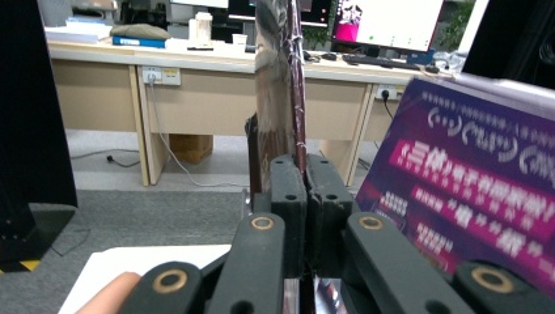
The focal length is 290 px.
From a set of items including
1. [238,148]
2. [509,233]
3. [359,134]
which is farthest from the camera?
[238,148]

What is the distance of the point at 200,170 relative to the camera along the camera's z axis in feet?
6.003

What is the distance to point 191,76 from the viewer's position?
136.7 cm

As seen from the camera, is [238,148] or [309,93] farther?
[238,148]

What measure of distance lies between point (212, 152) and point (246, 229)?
2049 mm

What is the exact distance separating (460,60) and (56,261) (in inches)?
89.00

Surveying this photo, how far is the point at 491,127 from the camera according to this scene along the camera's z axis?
0.641 feet

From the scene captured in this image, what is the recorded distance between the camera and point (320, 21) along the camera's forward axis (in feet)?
5.571

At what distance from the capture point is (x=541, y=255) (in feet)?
0.526

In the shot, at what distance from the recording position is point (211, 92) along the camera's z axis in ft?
4.651

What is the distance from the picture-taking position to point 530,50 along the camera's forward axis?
1084 millimetres

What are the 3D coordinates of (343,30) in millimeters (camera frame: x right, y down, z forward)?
(399, -757, 1690)

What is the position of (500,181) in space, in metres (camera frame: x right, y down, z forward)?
(0.147, 0.016, 0.185)

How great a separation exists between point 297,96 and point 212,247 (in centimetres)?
34.5

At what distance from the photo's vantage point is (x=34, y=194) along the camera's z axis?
3.789 feet

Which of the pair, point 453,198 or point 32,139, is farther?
point 32,139

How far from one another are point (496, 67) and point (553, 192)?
4.412 feet
